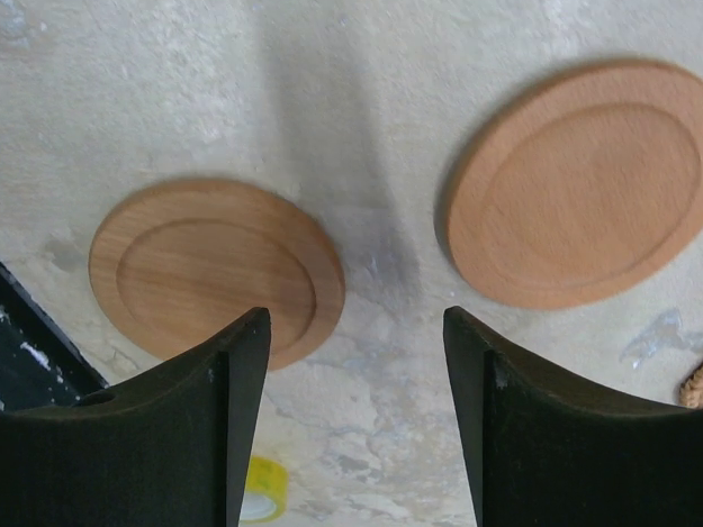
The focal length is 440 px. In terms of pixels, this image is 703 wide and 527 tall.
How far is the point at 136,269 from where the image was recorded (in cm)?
15.2

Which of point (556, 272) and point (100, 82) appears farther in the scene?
point (556, 272)

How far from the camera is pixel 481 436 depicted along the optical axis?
10.1 cm

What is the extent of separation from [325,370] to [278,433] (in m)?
0.058

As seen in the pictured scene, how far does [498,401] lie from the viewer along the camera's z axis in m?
0.089

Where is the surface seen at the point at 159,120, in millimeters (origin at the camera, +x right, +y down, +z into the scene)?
(-55, -41, 127)

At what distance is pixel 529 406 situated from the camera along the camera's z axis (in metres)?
0.073

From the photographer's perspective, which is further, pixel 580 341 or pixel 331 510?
pixel 331 510

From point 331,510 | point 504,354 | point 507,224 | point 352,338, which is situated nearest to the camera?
point 504,354

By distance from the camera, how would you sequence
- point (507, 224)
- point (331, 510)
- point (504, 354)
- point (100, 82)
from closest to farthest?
point (504, 354) → point (100, 82) → point (507, 224) → point (331, 510)

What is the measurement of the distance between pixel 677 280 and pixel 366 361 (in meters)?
0.130

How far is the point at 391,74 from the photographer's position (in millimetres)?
121

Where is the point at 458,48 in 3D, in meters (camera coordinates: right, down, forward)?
(0.028, -0.057, 0.117)

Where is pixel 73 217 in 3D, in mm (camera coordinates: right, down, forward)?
(-92, -15, 146)

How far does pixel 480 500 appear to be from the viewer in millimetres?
102

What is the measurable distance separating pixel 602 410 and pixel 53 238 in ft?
0.548

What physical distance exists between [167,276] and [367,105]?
0.090 meters

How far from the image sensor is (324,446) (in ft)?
0.788

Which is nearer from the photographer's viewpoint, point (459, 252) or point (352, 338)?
point (459, 252)

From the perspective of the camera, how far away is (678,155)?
0.132 m

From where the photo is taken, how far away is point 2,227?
14.8cm

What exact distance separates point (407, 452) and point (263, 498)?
8.3 centimetres

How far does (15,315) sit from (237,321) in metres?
0.107
